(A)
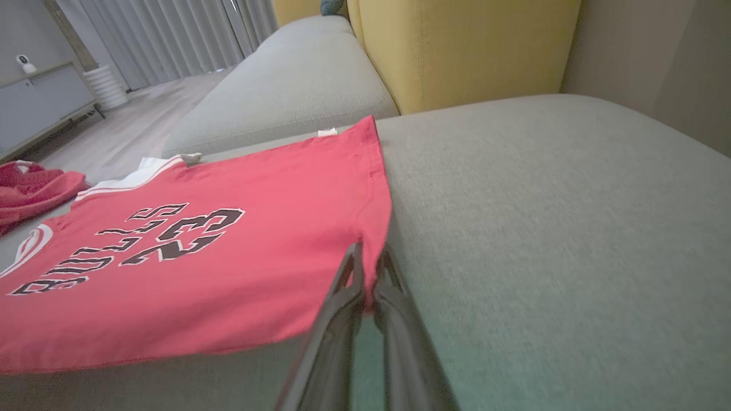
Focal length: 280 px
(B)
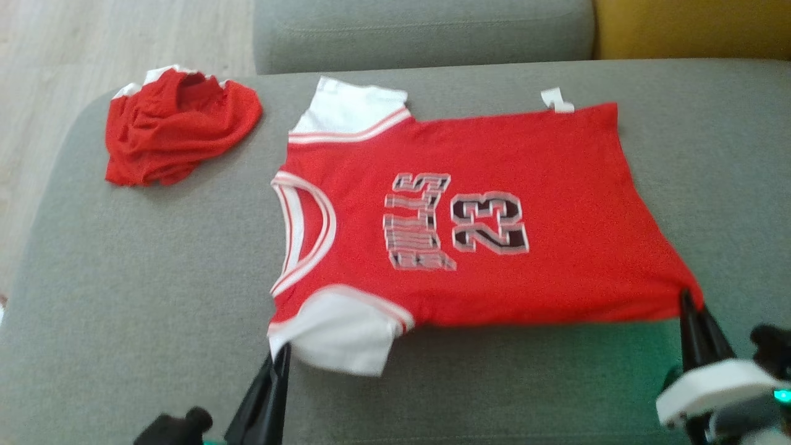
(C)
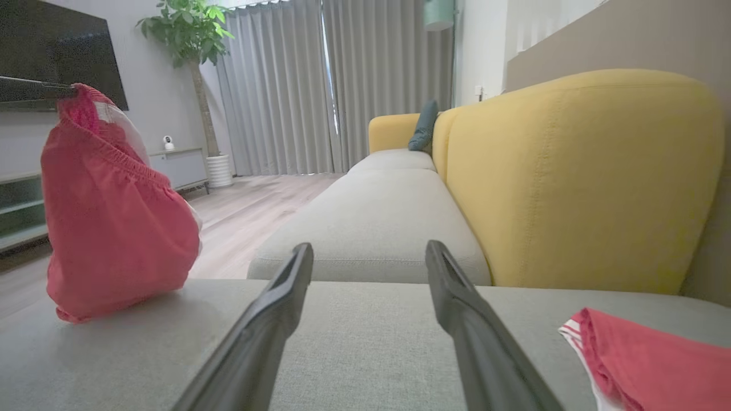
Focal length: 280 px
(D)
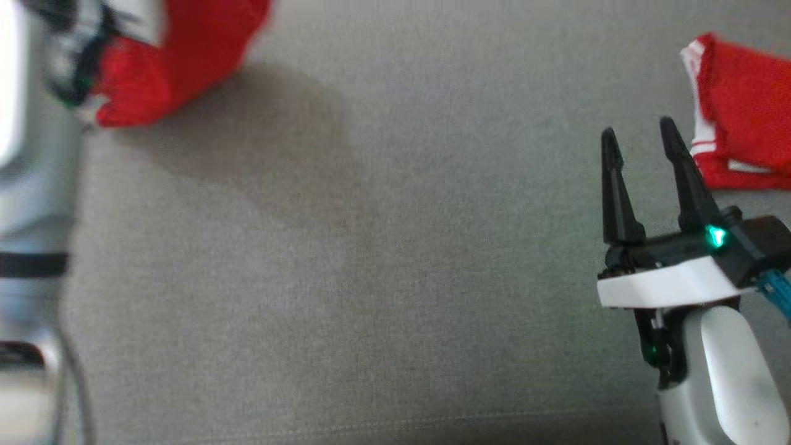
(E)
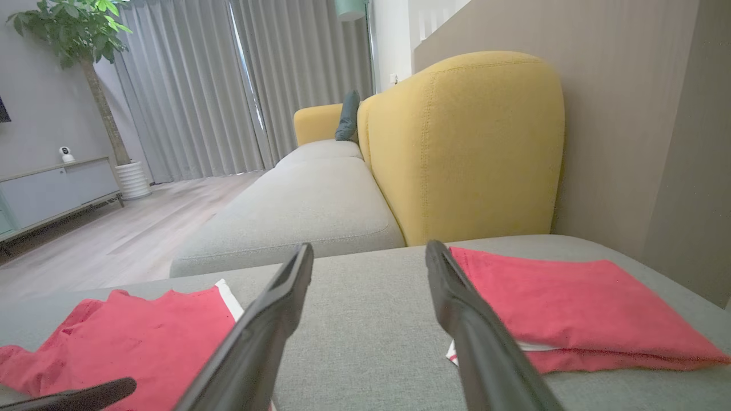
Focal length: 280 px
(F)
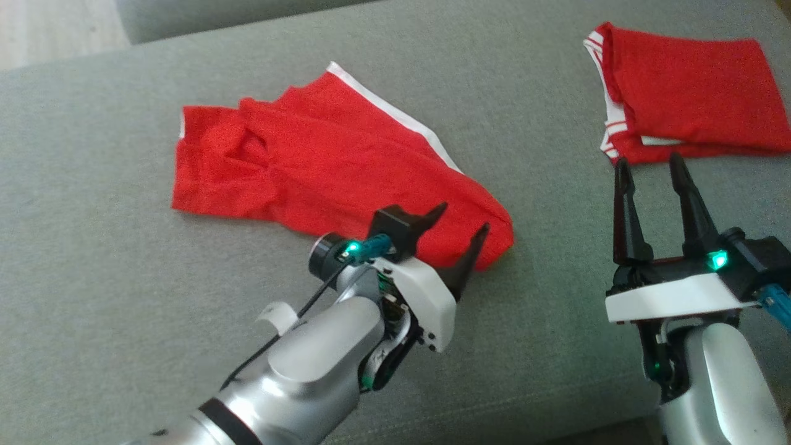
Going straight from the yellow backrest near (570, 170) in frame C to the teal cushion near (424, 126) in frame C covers 200cm.
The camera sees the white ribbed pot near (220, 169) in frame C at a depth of 326cm.
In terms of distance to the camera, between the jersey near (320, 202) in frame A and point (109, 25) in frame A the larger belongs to point (109, 25) in frame A.
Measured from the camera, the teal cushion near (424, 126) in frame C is 229cm away.
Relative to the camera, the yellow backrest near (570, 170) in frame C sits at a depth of 44cm.
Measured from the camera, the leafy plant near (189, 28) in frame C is 273cm away.
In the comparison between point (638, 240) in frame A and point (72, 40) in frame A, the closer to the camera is point (638, 240) in frame A.
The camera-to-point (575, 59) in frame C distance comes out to 85cm.
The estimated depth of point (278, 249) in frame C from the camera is 67cm.
